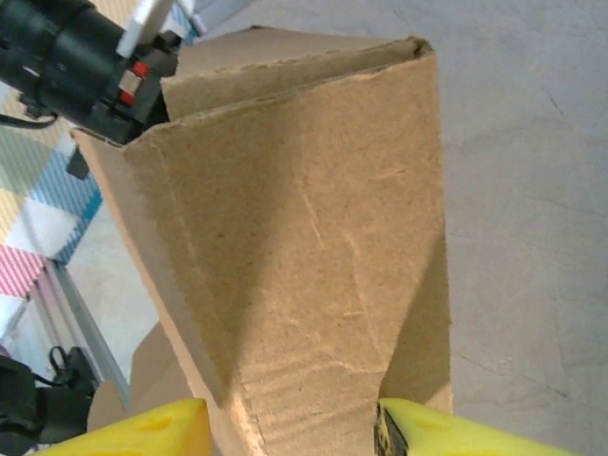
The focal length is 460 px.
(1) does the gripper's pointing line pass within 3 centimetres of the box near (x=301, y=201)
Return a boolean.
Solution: false
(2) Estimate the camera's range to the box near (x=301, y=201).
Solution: about 7.7 centimetres
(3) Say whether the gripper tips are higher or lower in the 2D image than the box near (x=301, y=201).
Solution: lower
